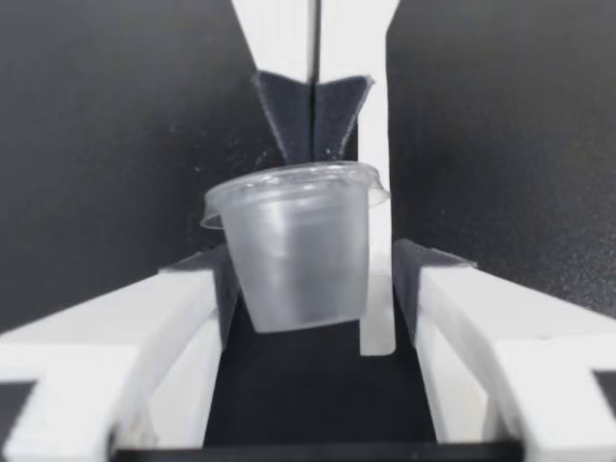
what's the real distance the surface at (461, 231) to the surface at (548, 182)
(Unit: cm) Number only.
3.0
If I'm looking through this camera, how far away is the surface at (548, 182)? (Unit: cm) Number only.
17.4
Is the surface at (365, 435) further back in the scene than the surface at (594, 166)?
no
